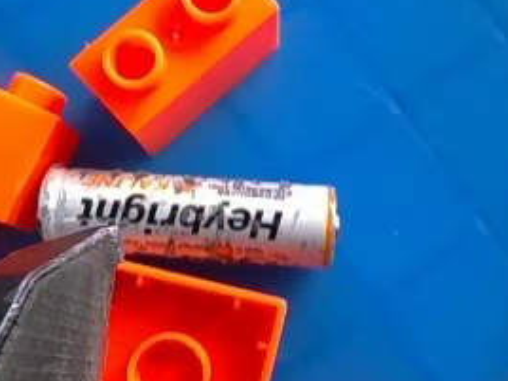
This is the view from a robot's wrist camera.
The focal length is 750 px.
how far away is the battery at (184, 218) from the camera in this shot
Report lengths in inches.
Approx. 4.5 in
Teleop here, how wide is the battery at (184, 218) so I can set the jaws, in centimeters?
Approx. 1.3 cm
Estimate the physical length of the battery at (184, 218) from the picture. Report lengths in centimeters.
Approx. 4.6 cm
